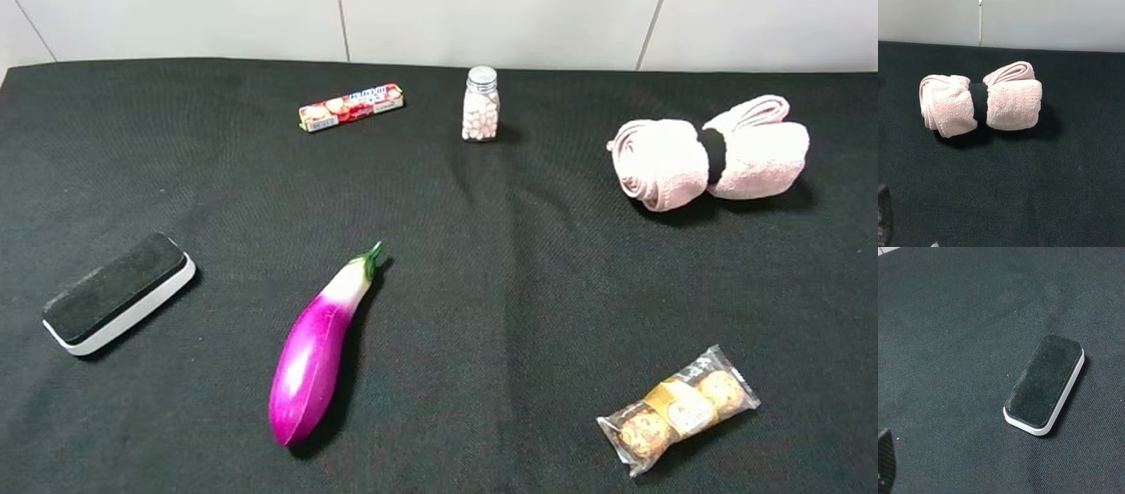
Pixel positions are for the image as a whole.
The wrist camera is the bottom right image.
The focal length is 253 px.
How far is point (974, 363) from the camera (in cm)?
33.9
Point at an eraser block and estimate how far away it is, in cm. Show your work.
Pixel: (1045, 384)
Edge pixels: (1021, 429), (1068, 339)
Span in pixels = √((1068 − 1021)² + (429 − 339)²) = 102 px
Real span ≈ 12.5 cm
Distance = focal length × real span / span in pixels = 253 × 12.5 / 102 = 31.0 cm
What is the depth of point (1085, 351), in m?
0.319
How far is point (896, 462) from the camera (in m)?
0.290
